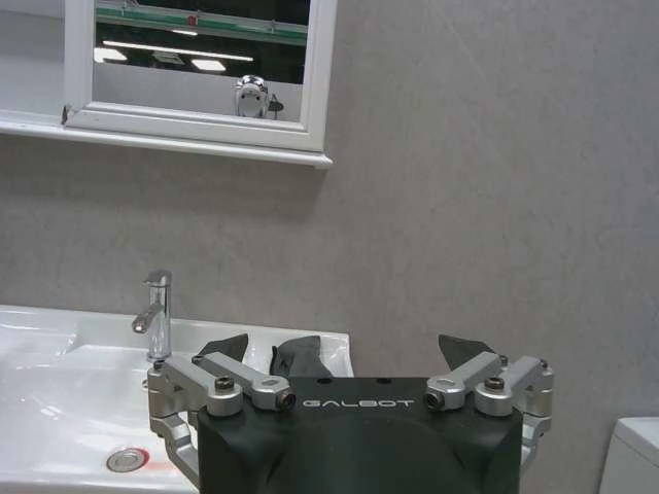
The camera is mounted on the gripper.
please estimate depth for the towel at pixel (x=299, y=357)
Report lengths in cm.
78.4 cm.

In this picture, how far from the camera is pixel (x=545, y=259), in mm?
Pixel (x=545, y=259) sits about 894 mm away.

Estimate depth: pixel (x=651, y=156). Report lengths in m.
0.865 m or so.

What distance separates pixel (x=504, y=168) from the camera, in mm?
Depth: 857 mm.

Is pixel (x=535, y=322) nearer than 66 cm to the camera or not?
Nope

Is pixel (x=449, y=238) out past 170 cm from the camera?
Nope

